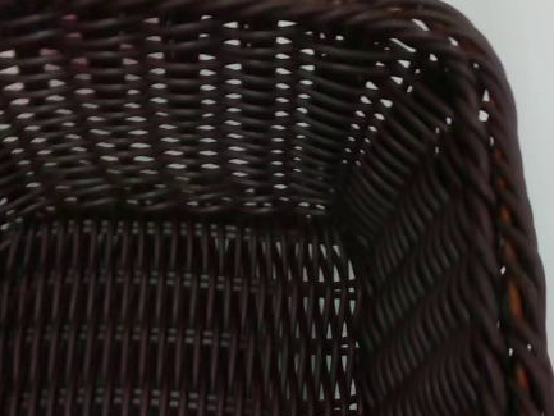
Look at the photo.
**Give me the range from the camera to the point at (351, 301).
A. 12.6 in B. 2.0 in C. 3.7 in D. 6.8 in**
A.

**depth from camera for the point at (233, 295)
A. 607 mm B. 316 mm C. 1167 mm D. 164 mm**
B.

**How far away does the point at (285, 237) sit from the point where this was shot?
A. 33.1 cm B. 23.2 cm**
A.

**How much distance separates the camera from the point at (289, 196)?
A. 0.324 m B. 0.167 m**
A.

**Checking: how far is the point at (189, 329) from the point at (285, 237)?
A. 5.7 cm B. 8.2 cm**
A.

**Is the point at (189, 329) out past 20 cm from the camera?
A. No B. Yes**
B.

